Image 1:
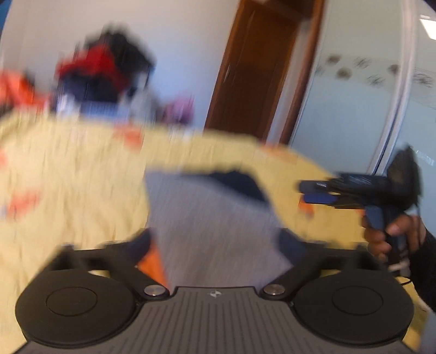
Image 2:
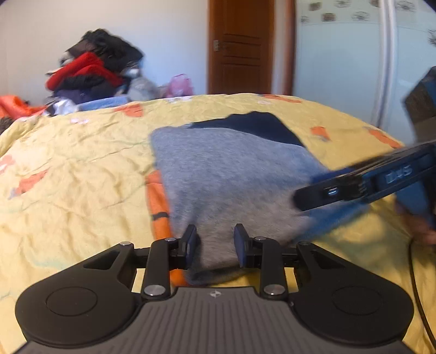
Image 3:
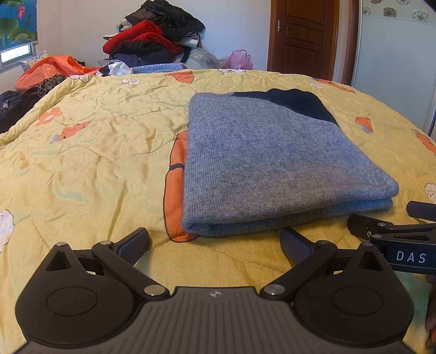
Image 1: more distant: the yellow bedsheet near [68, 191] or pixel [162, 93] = Pixel [162, 93]
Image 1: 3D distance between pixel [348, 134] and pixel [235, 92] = 166 centimeters
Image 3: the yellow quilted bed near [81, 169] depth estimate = 21 centimeters
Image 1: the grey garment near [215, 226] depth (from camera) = 27 centimeters
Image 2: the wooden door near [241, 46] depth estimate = 211 centimeters
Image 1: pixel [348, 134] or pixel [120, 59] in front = Pixel [348, 134]
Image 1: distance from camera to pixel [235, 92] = 235 centimeters
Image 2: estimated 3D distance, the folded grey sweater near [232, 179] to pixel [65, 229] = 18 centimeters
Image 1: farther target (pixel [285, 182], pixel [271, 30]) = Pixel [271, 30]
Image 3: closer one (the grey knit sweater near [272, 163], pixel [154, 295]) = Pixel [154, 295]
